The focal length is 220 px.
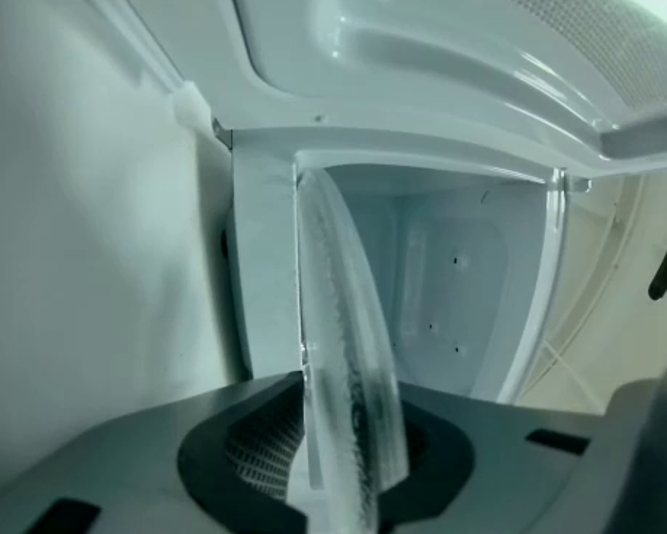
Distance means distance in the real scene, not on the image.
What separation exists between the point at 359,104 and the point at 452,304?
263mm

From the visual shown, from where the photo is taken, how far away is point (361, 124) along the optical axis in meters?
0.078

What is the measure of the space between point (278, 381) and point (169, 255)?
0.074m

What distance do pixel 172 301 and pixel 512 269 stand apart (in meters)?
0.228

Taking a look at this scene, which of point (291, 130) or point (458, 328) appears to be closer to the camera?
point (291, 130)

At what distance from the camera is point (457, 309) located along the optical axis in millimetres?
250

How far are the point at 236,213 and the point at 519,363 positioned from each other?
0.239m

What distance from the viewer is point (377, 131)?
90 millimetres

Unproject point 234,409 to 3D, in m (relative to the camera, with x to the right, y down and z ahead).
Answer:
(-0.035, 0.051, 0.067)

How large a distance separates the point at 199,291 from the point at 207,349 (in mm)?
33

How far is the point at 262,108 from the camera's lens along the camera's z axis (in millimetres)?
64

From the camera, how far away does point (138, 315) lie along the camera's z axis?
0.059 m

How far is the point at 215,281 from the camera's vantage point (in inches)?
4.70

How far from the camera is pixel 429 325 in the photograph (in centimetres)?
31.8

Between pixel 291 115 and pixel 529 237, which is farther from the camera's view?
pixel 529 237

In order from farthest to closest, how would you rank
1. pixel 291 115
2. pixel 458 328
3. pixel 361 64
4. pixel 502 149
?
1. pixel 458 328
2. pixel 502 149
3. pixel 291 115
4. pixel 361 64

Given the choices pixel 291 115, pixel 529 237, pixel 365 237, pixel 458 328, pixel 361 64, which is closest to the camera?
pixel 361 64

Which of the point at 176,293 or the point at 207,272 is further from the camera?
the point at 207,272

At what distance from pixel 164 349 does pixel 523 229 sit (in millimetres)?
234

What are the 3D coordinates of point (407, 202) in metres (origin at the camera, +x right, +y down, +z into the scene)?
(0.119, -0.102, 0.334)

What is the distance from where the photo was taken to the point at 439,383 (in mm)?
263

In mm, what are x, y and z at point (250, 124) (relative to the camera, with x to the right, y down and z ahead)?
(-32, -55, 73)

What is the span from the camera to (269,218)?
0.096 meters
